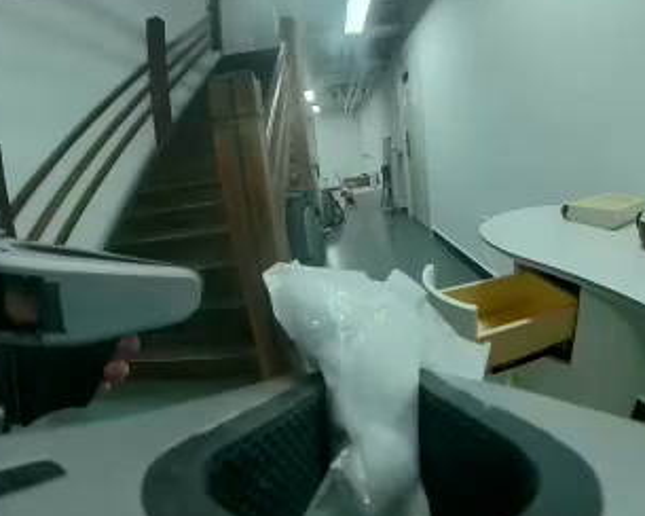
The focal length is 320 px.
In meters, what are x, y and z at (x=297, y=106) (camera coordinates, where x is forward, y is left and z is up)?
(2.780, 0.265, 1.393)

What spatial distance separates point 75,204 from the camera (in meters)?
1.862

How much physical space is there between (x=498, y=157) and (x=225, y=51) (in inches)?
185.63

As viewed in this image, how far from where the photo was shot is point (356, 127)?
4.952 meters

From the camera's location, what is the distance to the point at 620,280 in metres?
0.378

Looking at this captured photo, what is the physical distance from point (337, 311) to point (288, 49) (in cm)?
309.0

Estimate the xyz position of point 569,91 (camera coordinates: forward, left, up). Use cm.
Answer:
(88.8, -92.7, 62.1)

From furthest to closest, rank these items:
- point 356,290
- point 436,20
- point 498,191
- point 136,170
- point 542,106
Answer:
point 136,170 → point 436,20 → point 498,191 → point 542,106 → point 356,290

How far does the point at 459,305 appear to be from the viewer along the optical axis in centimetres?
55.6

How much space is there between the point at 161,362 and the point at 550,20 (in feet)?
7.560

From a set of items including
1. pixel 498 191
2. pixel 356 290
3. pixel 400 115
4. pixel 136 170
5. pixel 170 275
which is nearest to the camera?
pixel 356 290

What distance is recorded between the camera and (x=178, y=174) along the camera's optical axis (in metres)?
2.525

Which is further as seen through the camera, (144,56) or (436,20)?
(144,56)

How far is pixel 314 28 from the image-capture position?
10.156 ft

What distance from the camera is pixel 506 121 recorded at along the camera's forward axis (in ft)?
4.595

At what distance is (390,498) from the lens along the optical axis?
0.094 metres

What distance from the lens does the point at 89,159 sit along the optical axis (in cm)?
196.6

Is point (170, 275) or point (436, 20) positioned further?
point (436, 20)

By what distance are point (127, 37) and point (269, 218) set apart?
2.664 meters

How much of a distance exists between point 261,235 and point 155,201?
1.676 meters

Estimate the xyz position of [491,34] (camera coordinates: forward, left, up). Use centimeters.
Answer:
(131.3, -88.3, 119.8)

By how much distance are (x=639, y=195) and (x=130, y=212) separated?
2.894 meters

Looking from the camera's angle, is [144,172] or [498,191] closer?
[498,191]
